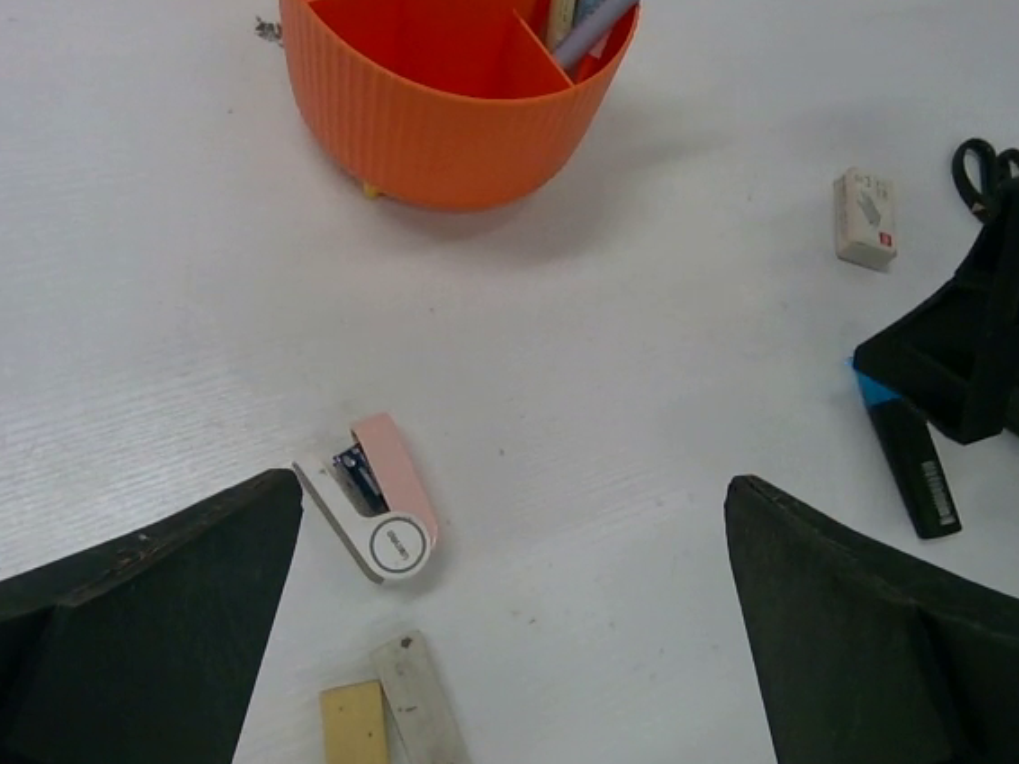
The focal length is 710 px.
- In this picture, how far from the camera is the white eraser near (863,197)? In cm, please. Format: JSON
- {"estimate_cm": 40.5}
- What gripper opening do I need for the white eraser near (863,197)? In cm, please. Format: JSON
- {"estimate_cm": 3.3}
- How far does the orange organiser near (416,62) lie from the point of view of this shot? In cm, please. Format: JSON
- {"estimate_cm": 30.0}
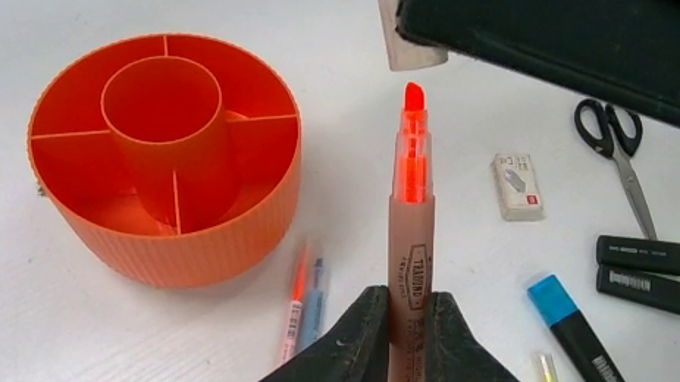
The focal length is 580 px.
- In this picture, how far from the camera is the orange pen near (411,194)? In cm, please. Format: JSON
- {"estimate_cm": 13.0}
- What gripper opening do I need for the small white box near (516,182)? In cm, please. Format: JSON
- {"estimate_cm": 3.2}
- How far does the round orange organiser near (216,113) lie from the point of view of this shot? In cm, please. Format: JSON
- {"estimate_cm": 31.2}
